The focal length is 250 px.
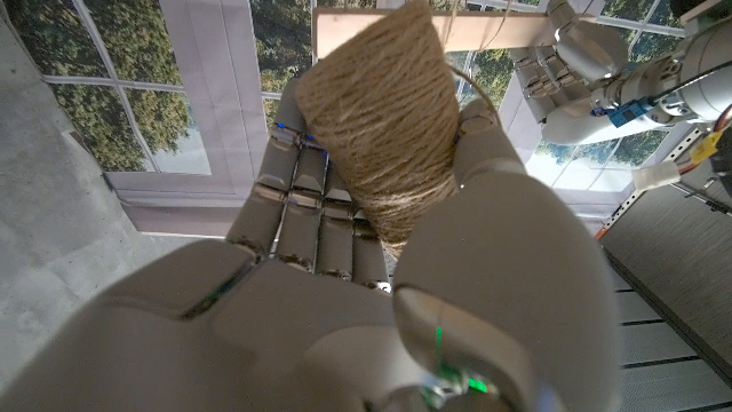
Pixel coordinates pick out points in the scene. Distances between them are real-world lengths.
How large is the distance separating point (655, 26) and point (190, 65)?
1.023 meters

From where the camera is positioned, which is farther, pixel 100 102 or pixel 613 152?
pixel 613 152

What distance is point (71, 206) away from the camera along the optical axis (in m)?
0.626

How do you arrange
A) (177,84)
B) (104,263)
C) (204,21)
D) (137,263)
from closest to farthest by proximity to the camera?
(204,21) → (177,84) → (104,263) → (137,263)

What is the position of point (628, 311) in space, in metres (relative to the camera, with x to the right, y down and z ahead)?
(1.608, 0.558, 1.583)

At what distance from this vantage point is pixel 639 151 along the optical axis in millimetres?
766

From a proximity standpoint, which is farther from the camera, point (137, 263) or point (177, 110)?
point (137, 263)

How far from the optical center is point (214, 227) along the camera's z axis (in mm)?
762

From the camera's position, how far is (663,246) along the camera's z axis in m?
1.564

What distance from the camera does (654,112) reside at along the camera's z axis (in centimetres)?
18.9

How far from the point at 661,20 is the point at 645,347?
5.437 ft

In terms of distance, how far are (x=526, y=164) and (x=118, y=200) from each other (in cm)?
115.3

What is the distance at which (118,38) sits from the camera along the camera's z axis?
475 mm

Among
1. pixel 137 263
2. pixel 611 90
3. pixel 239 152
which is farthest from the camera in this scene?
pixel 137 263

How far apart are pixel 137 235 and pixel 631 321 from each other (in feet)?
8.247

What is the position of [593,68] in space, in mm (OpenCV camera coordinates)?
(184, -112, 211)

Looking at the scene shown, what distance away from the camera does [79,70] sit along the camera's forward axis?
49.4cm

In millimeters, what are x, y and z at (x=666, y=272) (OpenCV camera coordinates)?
(1811, 328, 1557)

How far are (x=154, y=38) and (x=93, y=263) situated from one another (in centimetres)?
58.5

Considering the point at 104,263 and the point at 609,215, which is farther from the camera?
the point at 609,215

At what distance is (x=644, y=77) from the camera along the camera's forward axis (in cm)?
19.1

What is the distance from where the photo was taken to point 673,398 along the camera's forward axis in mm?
1260

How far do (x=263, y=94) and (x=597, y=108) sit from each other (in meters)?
0.574
